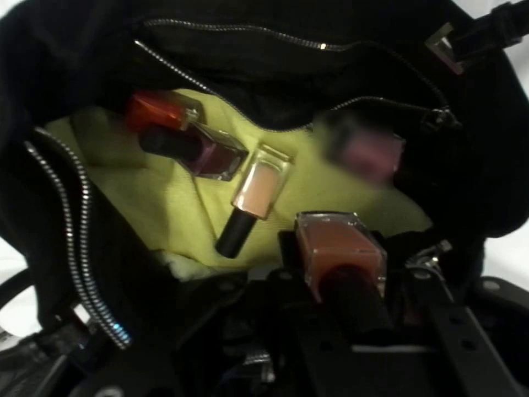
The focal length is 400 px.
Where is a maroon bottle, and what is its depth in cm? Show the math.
Position in the image: (204, 149)
Endpoints: (183, 166), (204, 125)
Apparent size = sqrt((204 - 183)^2 + (166 - 125)^2) = 46 px
Actual size: about 2.8 cm
Distance = focal length * actual size / apparent size = 400 * 2.8 / 46 = 24.3 cm
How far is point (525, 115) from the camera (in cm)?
19.2
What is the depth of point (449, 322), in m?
0.096
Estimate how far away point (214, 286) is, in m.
0.118
